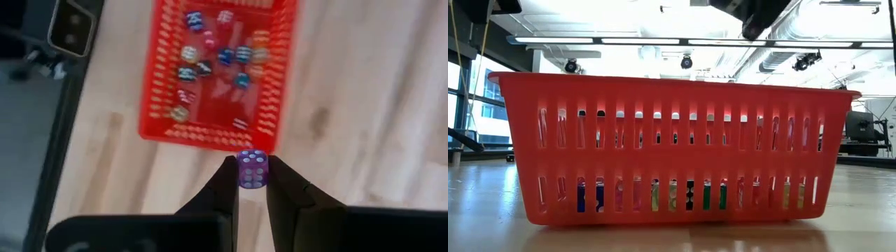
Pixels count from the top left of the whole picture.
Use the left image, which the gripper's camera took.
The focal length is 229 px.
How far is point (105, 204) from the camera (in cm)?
24.6
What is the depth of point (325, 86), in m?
0.23
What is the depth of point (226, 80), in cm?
23.3
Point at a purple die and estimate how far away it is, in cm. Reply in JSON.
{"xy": [252, 170], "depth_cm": 9.4}
